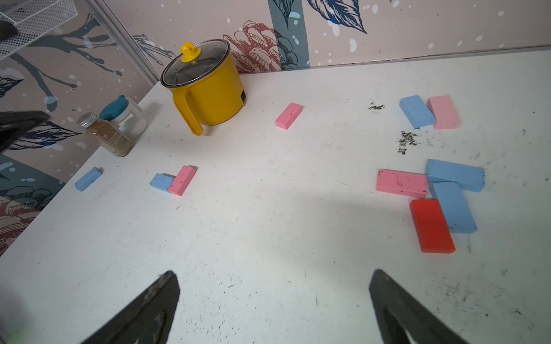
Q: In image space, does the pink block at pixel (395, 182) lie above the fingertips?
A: Yes.
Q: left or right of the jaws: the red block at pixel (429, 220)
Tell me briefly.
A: The answer is right.
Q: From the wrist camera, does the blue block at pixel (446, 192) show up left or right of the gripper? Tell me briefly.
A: Right for the blue block at pixel (446, 192).
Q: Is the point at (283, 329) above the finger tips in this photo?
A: No.
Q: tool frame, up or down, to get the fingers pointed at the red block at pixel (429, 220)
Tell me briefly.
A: You'd move down.
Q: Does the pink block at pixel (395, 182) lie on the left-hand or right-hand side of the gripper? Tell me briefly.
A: The answer is right.
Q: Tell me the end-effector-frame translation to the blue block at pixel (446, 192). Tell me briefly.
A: Go 8.9 inches right, 2.0 inches down and 6.1 inches forward.
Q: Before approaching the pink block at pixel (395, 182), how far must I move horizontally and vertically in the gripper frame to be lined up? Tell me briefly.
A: It's 6.8 inches right and 2.0 inches down.
